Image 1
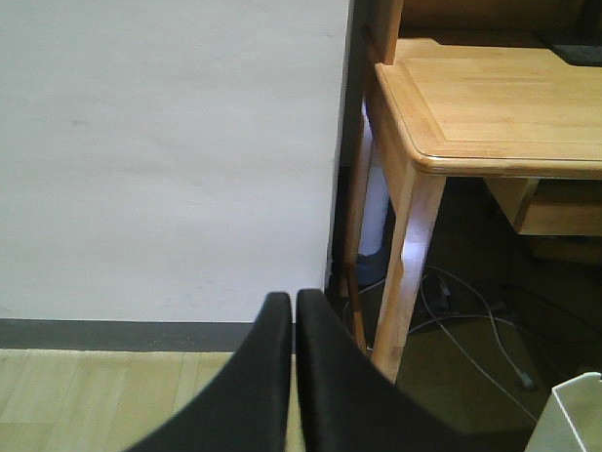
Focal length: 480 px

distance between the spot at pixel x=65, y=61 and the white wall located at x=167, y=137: 19.3 centimeters
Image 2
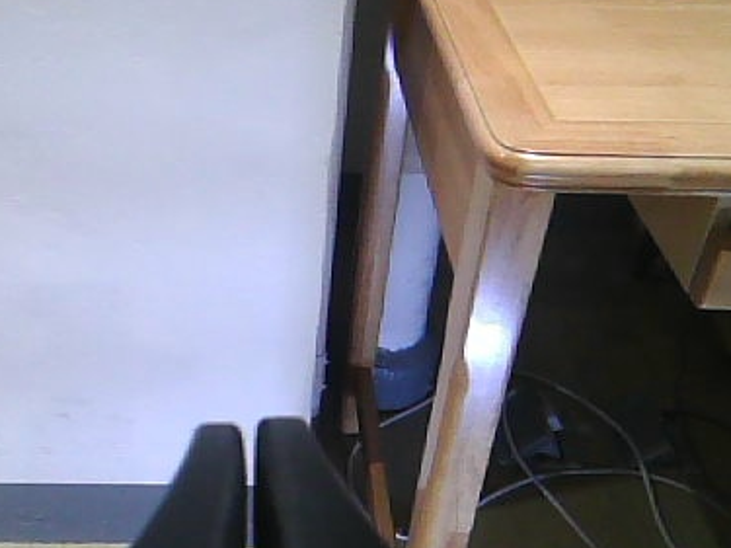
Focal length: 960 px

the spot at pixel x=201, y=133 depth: 85.2 centimeters
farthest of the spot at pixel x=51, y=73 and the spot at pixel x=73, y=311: the spot at pixel x=73, y=311
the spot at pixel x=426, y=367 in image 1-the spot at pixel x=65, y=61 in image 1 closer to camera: the spot at pixel x=65, y=61 in image 1
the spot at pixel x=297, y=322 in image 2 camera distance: 100.0 centimeters
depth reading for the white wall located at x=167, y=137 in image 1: 84.3 centimeters
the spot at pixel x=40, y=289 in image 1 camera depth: 107.3 centimeters
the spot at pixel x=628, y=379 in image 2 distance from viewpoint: 156.9 centimeters
